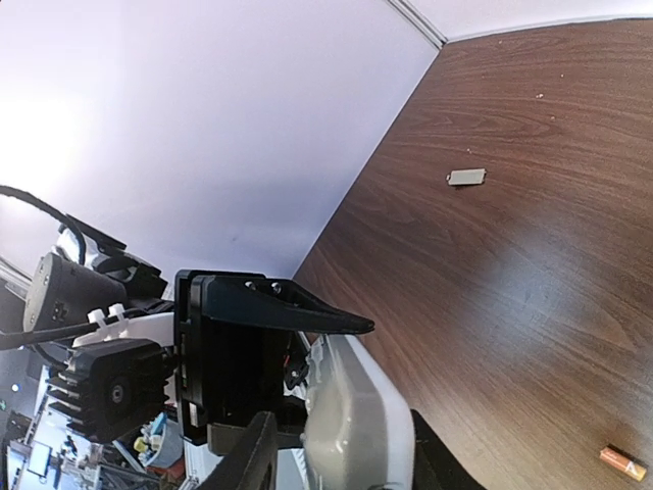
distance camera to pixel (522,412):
25.7 cm
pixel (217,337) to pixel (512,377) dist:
27.4 cm
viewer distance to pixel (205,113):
64.3 cm
